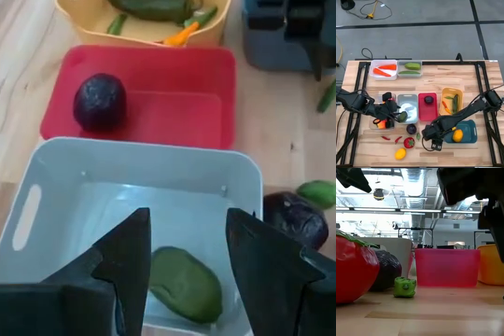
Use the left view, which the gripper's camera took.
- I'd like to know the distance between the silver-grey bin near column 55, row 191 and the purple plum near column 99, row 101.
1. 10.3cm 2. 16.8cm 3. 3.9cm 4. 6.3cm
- 1. 10.3cm
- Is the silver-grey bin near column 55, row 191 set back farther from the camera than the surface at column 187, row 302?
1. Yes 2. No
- 1. Yes
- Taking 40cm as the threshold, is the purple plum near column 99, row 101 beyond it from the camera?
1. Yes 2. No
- 2. No
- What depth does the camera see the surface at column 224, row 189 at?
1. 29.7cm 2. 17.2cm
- 1. 29.7cm
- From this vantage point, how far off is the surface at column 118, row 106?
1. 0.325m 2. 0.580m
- 1. 0.325m
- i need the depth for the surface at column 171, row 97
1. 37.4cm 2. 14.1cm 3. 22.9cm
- 1. 37.4cm
